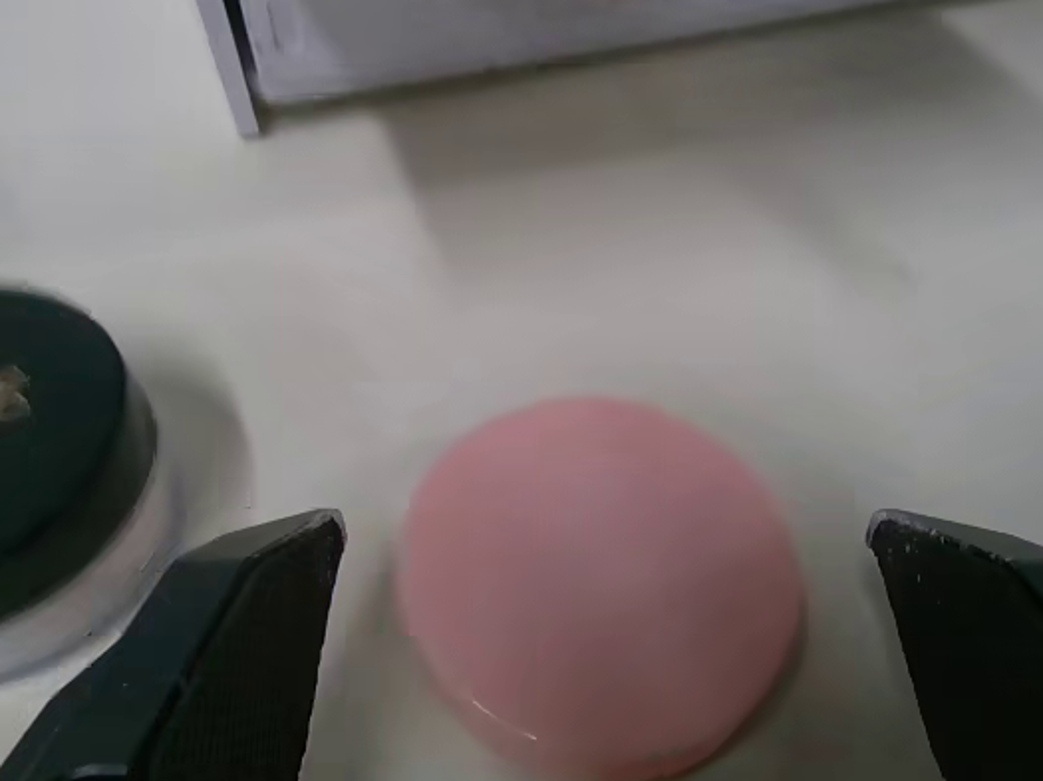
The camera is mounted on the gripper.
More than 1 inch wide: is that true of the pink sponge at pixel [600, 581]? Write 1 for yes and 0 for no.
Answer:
1
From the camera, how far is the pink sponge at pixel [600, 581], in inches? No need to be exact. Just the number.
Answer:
4
